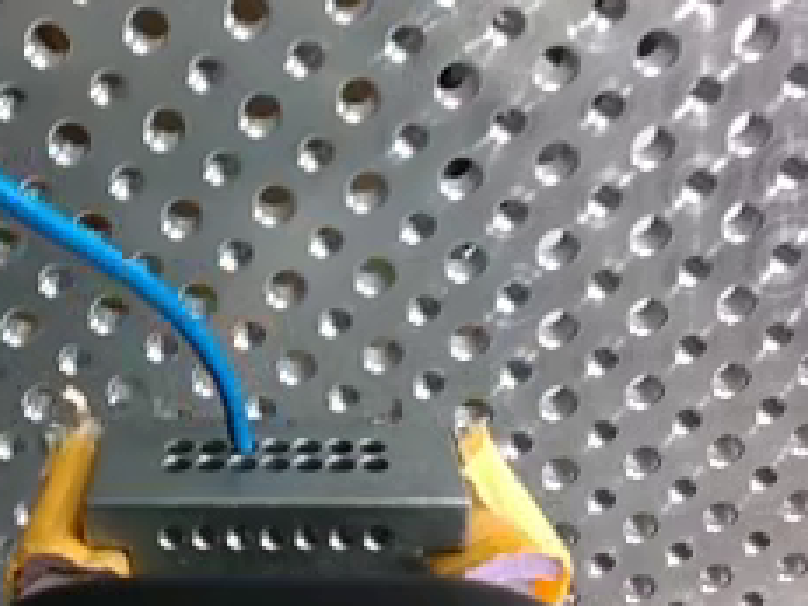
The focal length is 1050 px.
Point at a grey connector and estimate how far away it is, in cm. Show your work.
Position in the image: (278, 516)
Opposite edges: (89, 499), (463, 499)
Size in the image = 463 - 89 = 374 px
Actual size: about 4.0 cm
Depth = focal length * actual size / size in the image = 1050 * 4.0 / 374 = 11.2 cm
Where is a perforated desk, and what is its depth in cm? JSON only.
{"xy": [641, 218], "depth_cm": 23.6}
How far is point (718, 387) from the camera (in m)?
0.25
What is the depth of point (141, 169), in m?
0.22
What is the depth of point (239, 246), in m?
0.23
